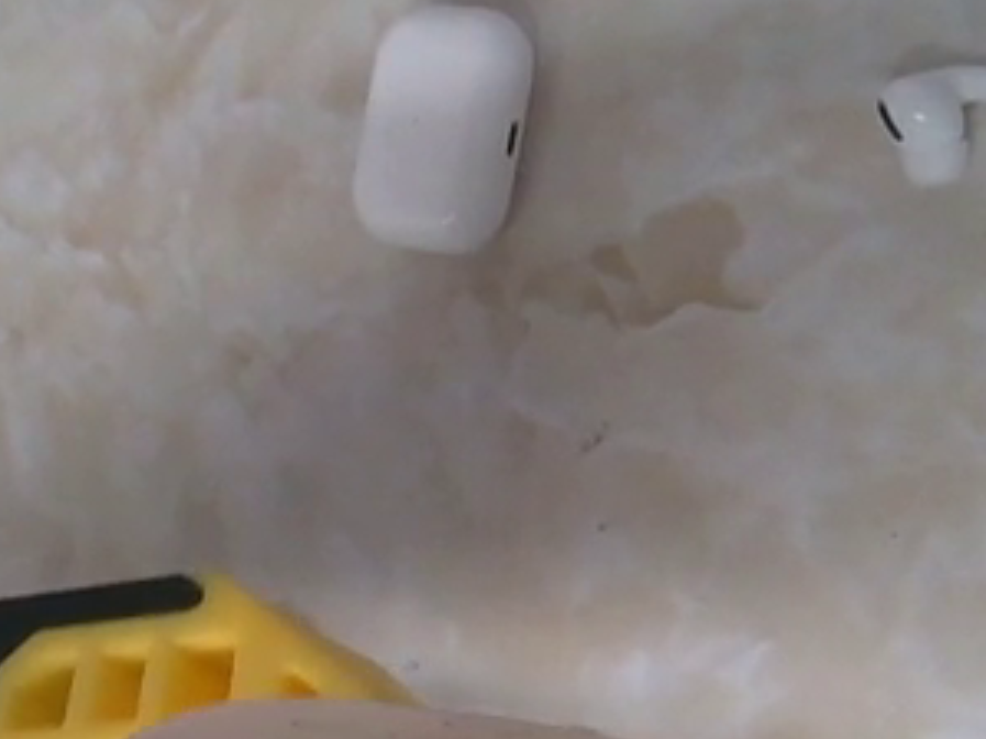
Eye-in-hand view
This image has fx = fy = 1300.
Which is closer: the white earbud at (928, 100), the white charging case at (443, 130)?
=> The white earbud
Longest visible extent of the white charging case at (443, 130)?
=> 2.3in
